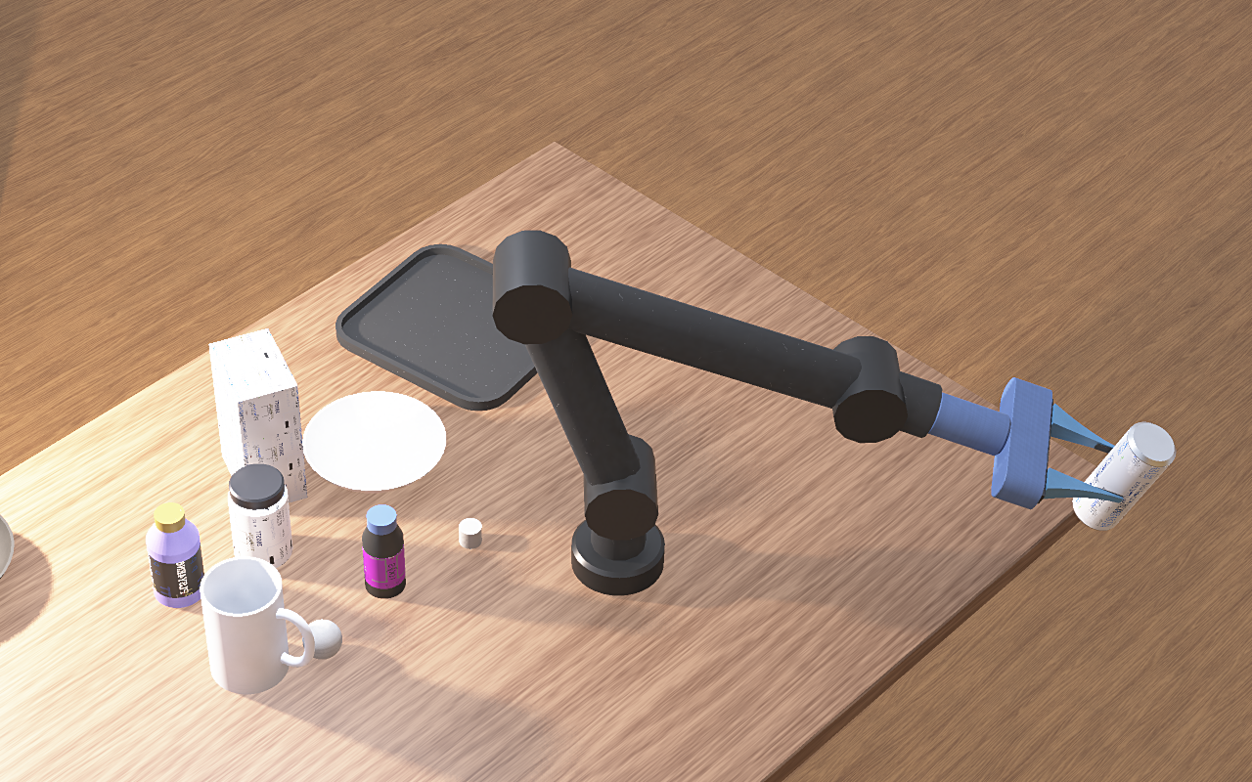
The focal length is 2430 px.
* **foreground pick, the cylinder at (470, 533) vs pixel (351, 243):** the cylinder at (470, 533)
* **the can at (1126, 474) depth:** 2.4 metres
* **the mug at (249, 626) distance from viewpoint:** 2.3 metres
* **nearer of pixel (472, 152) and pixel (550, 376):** pixel (550, 376)
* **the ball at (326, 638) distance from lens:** 2.4 metres
